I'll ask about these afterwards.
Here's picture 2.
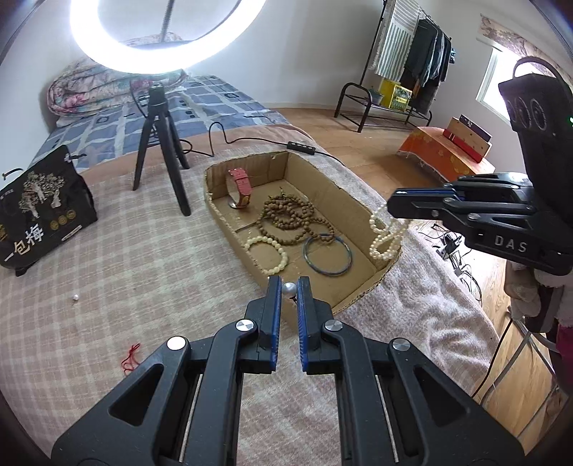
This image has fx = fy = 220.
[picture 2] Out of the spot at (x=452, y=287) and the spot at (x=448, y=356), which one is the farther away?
The spot at (x=452, y=287) sits farther back.
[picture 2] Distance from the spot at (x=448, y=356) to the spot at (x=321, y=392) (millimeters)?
Straight line: 209 mm.
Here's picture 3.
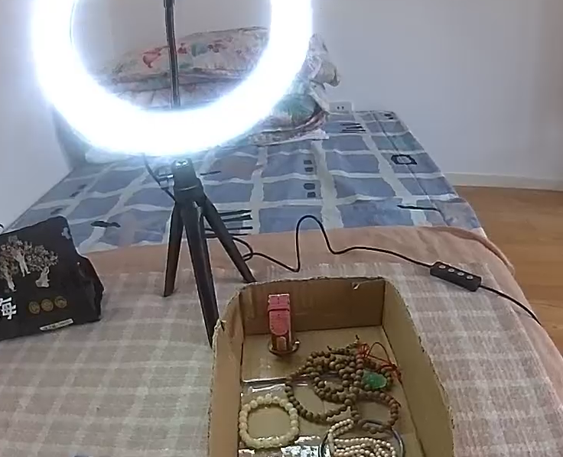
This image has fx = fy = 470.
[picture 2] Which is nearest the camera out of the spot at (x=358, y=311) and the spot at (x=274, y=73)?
The spot at (x=358, y=311) is the nearer one.
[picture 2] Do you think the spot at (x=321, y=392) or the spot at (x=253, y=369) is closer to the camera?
It looks like the spot at (x=253, y=369) is nearer.
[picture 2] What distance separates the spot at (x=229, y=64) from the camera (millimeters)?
It's about 1243 mm away.
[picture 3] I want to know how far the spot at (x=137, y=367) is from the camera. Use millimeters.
Somewhere near 477 mm.
